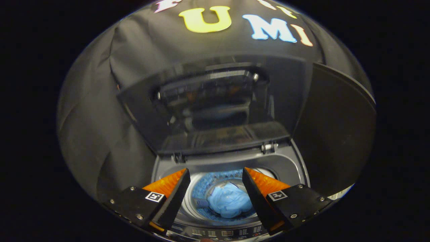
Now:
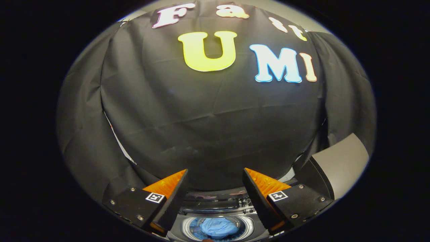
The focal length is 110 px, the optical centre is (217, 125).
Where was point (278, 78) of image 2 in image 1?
[274, 37]
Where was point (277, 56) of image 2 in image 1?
[269, 23]
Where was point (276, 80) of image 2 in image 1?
[271, 38]
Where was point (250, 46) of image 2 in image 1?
[243, 16]
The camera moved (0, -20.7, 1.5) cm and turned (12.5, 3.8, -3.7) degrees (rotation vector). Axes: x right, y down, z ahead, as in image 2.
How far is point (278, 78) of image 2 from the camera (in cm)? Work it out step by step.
In image 1: (274, 37)
Lens distortion: too large to triangulate
Depth ≈ 57.2 cm
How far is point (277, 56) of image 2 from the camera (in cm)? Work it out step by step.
In image 1: (269, 23)
Lens distortion: too large to triangulate
Depth ≈ 49.9 cm
